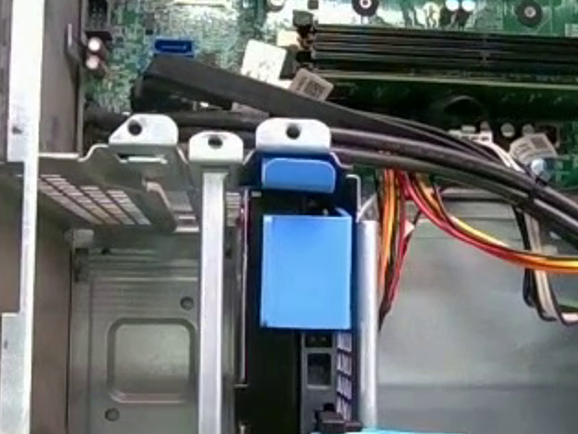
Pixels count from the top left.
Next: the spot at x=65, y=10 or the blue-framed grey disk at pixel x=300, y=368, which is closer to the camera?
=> The closer one is the blue-framed grey disk at pixel x=300, y=368.
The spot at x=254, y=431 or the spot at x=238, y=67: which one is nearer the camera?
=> The closer one is the spot at x=254, y=431.
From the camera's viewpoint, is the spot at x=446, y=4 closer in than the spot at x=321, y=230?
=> no
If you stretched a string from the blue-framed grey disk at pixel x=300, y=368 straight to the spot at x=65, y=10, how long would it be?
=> approx 18.2 cm
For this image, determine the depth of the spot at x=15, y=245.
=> Looks like 15.6 cm.
